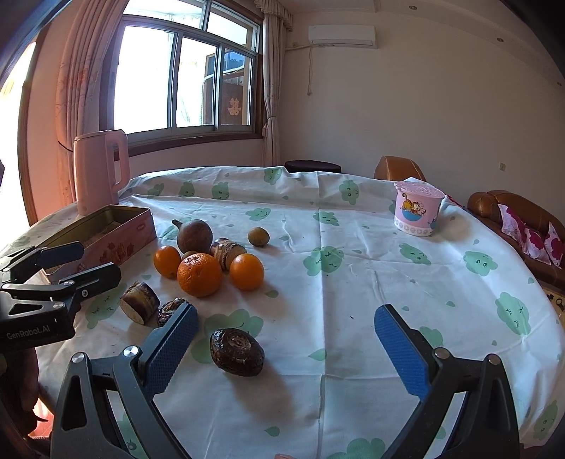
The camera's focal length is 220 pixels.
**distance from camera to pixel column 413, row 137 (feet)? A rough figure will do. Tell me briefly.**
The depth is 6 ft.

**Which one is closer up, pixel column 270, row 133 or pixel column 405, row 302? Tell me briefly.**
Pixel column 405, row 302 is the nearer one.

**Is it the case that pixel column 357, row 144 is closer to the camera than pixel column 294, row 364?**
No.

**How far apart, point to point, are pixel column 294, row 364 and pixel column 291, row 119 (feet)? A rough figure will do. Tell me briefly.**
Estimated: 9 ft.

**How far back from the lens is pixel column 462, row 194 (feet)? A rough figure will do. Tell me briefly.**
About 6 ft.

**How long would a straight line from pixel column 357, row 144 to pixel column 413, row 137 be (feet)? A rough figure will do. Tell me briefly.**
They're about 2 ft apart.

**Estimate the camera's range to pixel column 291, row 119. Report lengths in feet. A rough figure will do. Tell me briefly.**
I'd estimate 8 ft.

